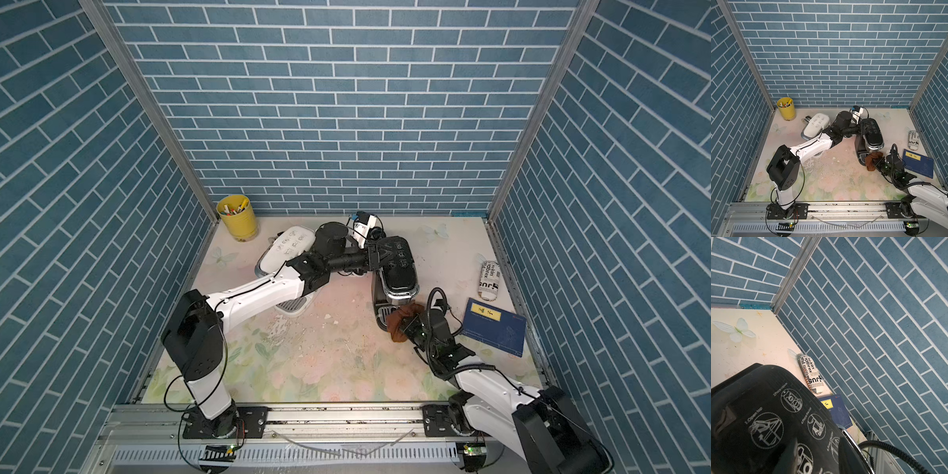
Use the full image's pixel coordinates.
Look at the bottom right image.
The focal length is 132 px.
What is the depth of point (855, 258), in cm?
44.4
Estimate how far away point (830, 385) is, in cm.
64.5
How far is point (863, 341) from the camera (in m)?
0.512
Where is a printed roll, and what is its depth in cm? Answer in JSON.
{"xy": [812, 374], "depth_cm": 49.6}
